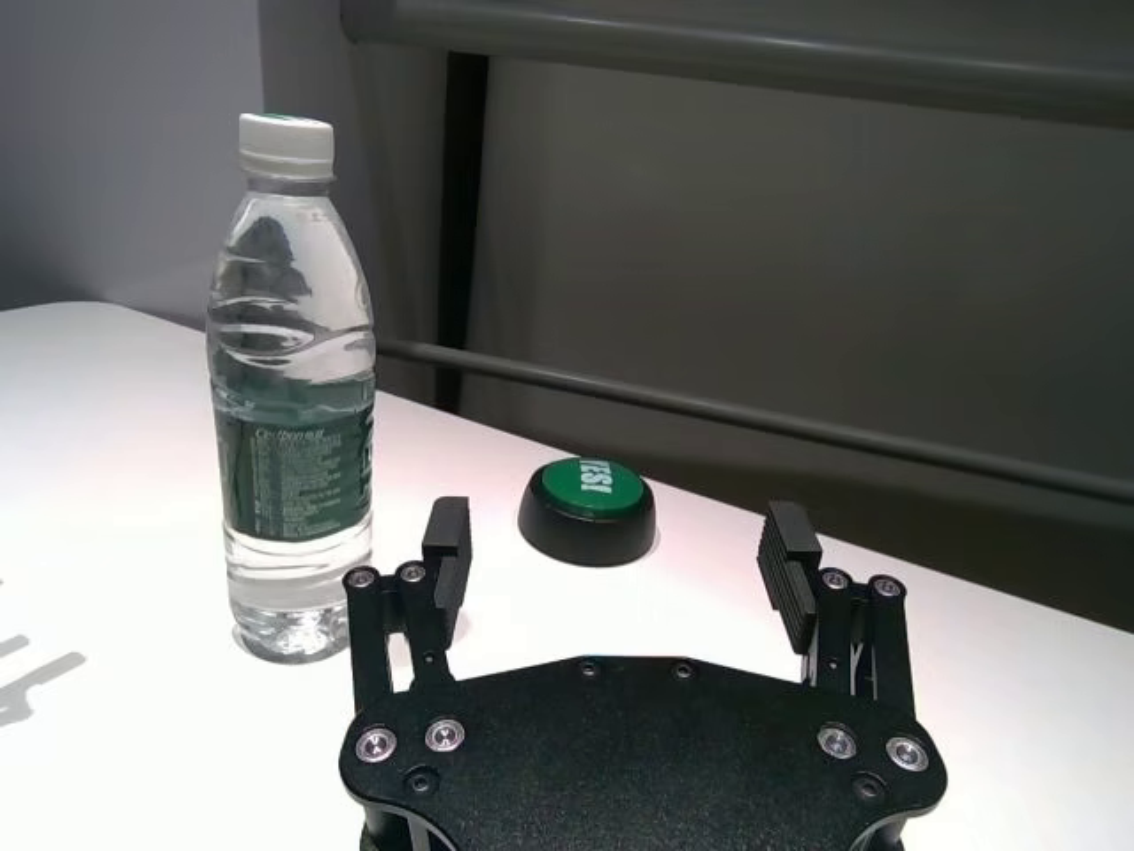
how wide the bottle near column 289, row 327 is in cm? No need to be exact. Digits only.
Answer: 6
How long is the bottle near column 289, row 327 in cm? No need to be exact. Digits only.
Answer: 22
What depth does the camera see the bottle near column 289, row 327 at in cm? No need to be exact. Digits only.
Answer: 24
